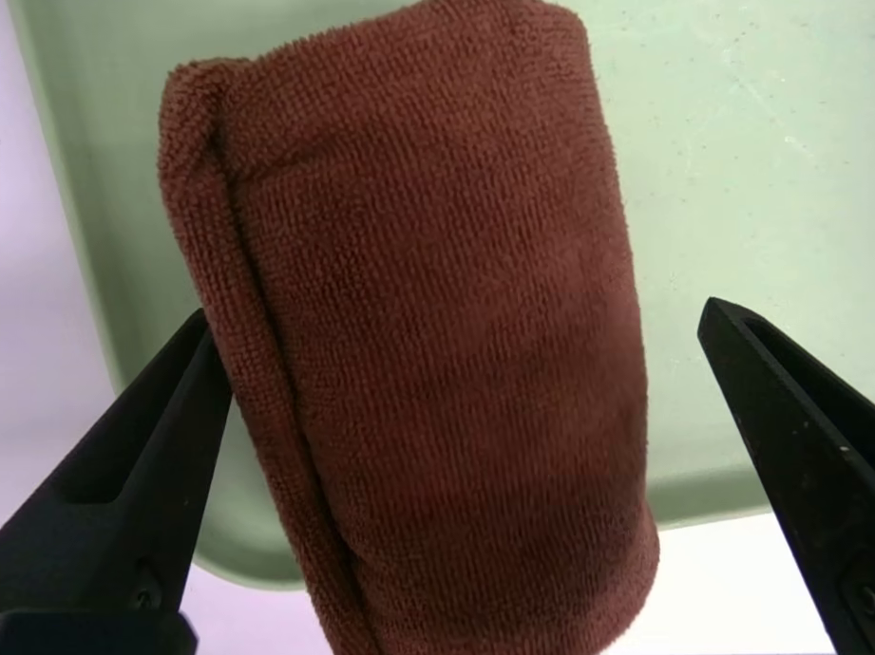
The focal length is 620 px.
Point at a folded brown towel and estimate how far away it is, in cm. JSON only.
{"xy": [437, 350], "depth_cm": 9.4}
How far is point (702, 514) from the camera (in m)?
0.17
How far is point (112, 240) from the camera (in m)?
0.15
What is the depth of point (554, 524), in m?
0.10
